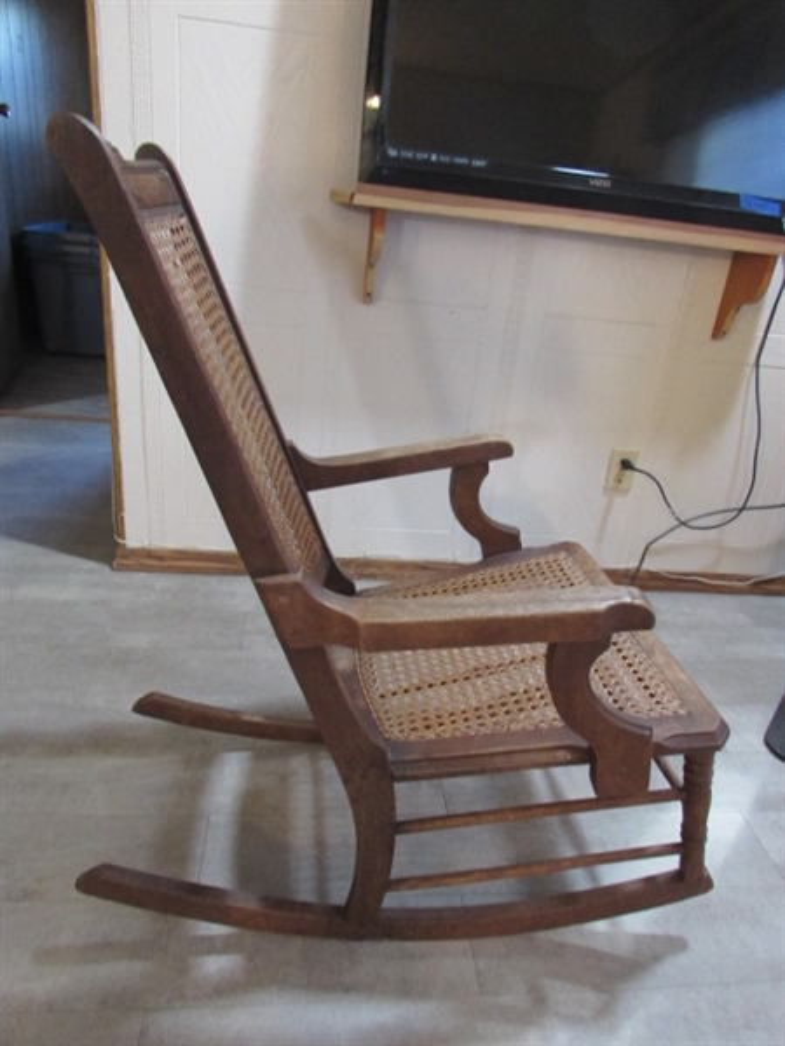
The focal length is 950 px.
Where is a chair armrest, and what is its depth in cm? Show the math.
Location: (449, 618)
Edges: (271, 614), (651, 618)
Apparent span = sqrt((651 - 271)**2 + (618 - 614)**2) = 380 px
Actual span ~ 40.1 cm
Distance = focal length * actual span / apparent span = 950 * 40.1 / 380 = 100.2 cm
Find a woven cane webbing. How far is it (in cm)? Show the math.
Location: (236, 387)
Edges: (163, 217), (309, 569)
Apparent span = sqrt((309 - 163)**2 + (569 - 217)**2) = 381 px
Actual span ~ 46.7 cm
Distance = focal length * actual span / apparent span = 950 * 46.7 / 381 = 116.4 cm
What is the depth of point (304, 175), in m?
1.716
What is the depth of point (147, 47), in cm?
160.8
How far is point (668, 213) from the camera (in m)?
1.665
